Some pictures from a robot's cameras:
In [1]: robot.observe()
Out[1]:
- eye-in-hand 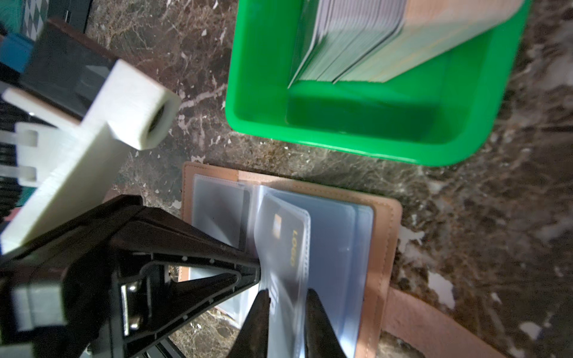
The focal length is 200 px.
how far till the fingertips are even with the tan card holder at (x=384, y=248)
0.010 m

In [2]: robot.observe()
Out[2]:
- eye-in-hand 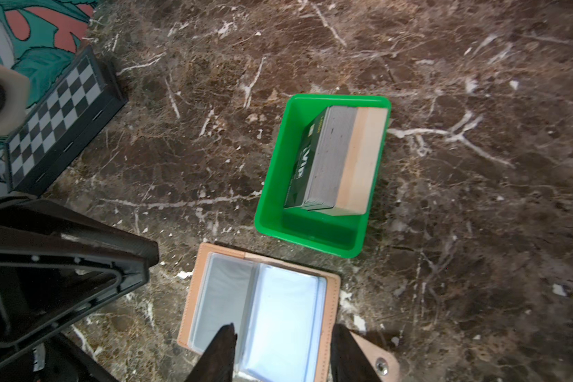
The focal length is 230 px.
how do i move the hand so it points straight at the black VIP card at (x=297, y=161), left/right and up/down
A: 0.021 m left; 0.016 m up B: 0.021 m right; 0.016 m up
B

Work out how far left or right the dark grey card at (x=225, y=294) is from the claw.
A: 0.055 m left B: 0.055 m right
A

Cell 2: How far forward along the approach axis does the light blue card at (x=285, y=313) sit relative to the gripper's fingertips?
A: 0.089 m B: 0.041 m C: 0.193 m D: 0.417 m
A

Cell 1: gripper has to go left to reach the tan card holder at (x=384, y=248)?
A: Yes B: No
B

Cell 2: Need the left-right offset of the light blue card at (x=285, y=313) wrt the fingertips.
0.007 m right

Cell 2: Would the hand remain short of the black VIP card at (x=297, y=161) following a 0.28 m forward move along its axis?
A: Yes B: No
B

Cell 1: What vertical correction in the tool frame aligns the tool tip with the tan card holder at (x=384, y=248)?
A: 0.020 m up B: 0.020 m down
A

